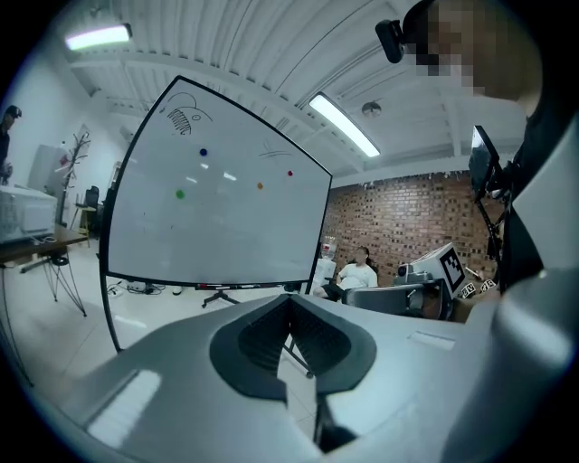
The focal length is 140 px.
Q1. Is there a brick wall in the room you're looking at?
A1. Yes, there is a brick wall in the background on the right.

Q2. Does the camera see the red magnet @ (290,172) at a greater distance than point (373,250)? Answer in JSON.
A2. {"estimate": false}

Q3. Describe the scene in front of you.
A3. You are in a bright room with a white ribbed ceiling, and a large whiteboard with a few colored dots and some drawn marks stands ahead. Someone in a light top sits in the background near a brick wall, another person is at the far left, and a person with a blurred face is close by at the upper right. Your dark gripper jaws are at the bottom of the view.

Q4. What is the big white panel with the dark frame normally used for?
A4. Writing and drawing with markers

